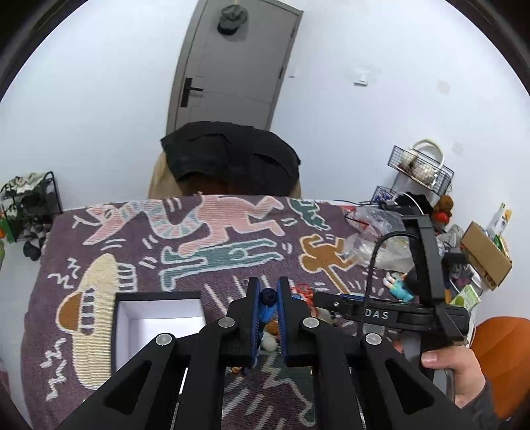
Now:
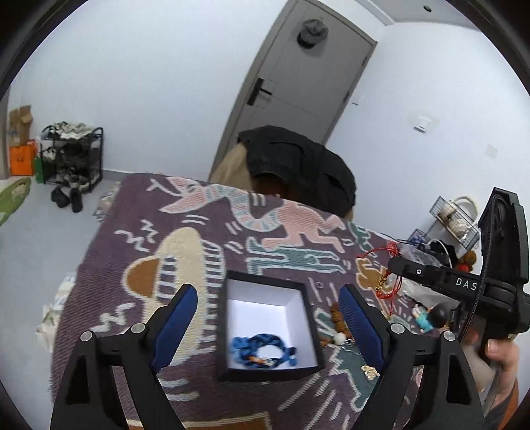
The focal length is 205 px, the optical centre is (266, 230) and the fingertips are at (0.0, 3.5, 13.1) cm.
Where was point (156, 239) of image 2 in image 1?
[79, 274]
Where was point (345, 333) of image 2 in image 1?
[277, 336]
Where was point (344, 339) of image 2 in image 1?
[276, 344]
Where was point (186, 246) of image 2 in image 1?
[103, 274]
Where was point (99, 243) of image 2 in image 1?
[37, 290]
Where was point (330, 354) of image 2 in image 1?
[263, 363]
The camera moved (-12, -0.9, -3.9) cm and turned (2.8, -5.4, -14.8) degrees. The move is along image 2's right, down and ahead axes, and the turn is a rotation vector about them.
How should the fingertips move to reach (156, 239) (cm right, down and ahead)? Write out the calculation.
In image 1: (79, 274)
Lens distortion: too large to triangulate
Estimated depth: about 28.3 cm
Right of the camera: about -17.0 cm
Down from the camera: about 1.5 cm
From the fingertips = (right, down, depth) - fingertips = (-17.0, 1.5, 28.3) - (0.0, 3.5, 13.1) = (-17.0, -2.0, 15.2) cm
If I closed now, would that point be between the fingertips? no
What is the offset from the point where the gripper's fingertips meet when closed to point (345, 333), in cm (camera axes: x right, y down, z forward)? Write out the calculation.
In image 1: (277, 336)
Lens distortion: too large to triangulate
Estimated depth: about 26.9 cm
Right of the camera: about 12.1 cm
Down from the camera: about 15.9 cm
From the fingertips = (right, down, depth) - fingertips = (12.1, 15.9, 26.9) - (0.0, 3.5, 13.1) = (12.1, 12.4, 13.8) cm
If I closed now, would that point be between the fingertips? no
